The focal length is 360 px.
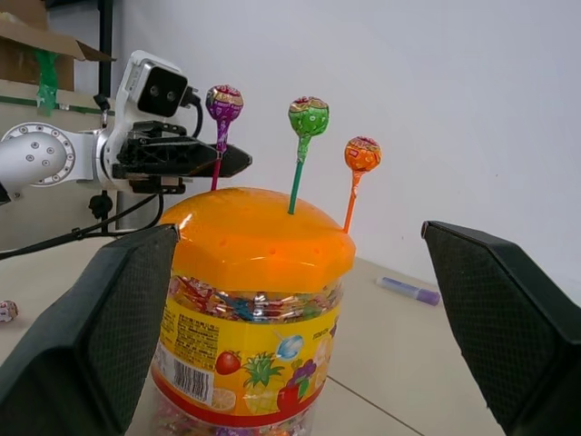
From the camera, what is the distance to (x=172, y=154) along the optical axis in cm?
26.3

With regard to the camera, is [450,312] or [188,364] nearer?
[450,312]

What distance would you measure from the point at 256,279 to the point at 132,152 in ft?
0.549

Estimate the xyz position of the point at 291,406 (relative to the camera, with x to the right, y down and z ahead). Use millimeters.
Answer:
(4, 113, 211)

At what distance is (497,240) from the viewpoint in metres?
0.076

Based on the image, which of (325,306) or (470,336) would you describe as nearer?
(470,336)

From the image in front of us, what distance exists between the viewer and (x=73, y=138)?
1.082 feet

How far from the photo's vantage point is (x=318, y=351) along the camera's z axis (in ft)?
0.681

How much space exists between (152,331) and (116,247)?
20 mm

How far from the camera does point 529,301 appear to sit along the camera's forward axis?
61 mm

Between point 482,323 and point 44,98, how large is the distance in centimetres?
110.3

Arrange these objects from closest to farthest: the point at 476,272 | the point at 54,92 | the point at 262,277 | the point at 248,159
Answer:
the point at 476,272 → the point at 262,277 → the point at 248,159 → the point at 54,92

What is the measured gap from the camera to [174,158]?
0.262 metres

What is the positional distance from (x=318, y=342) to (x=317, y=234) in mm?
63

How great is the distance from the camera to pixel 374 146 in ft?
0.731

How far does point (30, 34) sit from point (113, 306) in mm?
1048

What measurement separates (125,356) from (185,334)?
13.9cm

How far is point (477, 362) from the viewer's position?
0.074 m

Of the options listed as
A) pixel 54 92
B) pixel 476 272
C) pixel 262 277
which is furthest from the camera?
pixel 54 92

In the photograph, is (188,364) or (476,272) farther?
(188,364)

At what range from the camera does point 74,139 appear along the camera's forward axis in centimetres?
33.0

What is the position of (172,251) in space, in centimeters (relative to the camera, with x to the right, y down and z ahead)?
(-3.1, 0.9, 9.7)

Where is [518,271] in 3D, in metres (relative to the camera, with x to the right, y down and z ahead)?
(0.044, 0.010, 0.066)
